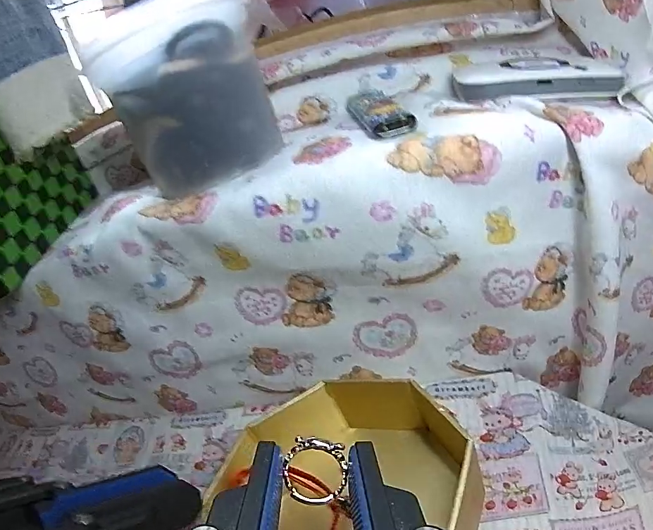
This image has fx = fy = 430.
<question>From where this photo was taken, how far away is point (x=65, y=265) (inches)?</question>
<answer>8.8 inches</answer>
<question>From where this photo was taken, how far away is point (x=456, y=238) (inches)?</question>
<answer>7.6 inches</answer>
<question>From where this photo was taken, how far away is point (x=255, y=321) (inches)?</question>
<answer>9.4 inches</answer>
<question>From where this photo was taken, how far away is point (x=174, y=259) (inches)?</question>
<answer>8.7 inches</answer>
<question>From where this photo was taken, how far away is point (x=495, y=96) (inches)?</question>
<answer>7.8 inches</answer>
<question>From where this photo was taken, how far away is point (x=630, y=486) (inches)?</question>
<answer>6.3 inches</answer>
